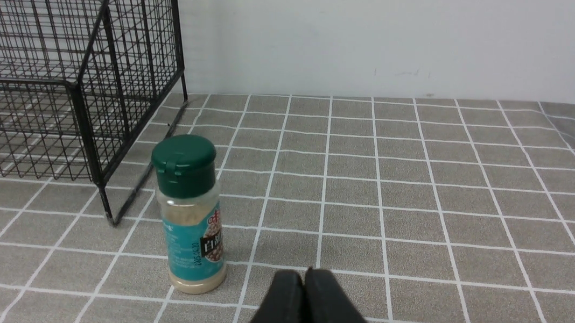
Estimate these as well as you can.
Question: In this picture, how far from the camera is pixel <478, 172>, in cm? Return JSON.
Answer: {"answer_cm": 46.1}

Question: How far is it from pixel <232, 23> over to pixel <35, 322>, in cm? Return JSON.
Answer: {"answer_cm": 36.7}

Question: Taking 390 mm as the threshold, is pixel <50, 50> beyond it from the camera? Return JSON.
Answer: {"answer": true}

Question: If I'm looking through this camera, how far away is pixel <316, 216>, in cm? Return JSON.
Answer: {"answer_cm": 40.1}

